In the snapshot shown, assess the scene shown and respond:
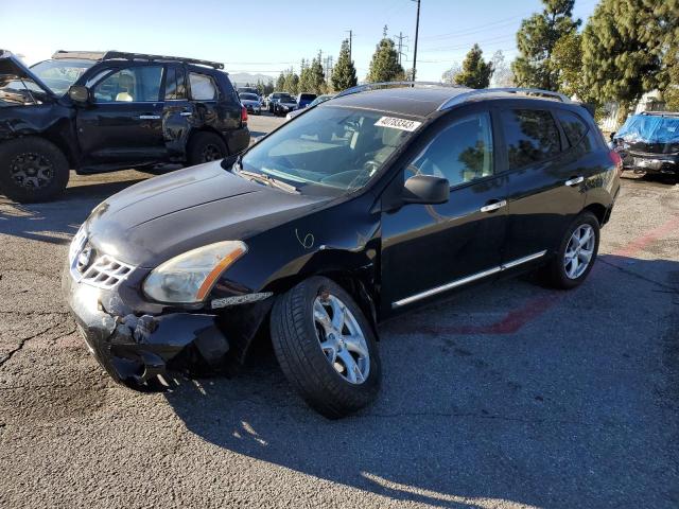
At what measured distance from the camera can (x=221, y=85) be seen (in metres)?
8.72

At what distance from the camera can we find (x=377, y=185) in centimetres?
318

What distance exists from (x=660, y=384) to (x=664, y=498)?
1.16 m

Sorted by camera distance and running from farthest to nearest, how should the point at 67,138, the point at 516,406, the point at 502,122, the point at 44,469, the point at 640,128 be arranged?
the point at 640,128 > the point at 67,138 > the point at 502,122 > the point at 516,406 > the point at 44,469

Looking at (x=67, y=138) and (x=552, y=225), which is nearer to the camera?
(x=552, y=225)

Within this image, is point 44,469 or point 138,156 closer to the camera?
point 44,469

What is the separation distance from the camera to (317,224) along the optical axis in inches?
114

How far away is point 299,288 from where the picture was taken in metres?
2.72

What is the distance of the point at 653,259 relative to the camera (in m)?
6.01

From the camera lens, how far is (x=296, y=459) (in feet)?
8.27

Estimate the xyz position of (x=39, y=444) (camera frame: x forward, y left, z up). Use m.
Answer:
(2.52, 1.41, -0.90)

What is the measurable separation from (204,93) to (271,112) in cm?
3587

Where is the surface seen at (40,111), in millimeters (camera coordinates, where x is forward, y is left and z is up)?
(6777, 3787, 1809)

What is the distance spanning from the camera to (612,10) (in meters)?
24.1

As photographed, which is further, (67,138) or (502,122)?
(67,138)

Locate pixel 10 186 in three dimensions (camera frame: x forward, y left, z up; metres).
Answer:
(6.68, 4.12, 0.86)

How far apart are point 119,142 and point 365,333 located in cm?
586

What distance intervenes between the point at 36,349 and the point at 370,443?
7.10ft

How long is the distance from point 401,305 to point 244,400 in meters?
1.12

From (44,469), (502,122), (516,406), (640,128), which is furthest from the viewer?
(640,128)

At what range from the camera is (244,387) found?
3033 mm

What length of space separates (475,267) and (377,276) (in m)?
0.94

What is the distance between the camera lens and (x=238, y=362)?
2.64m
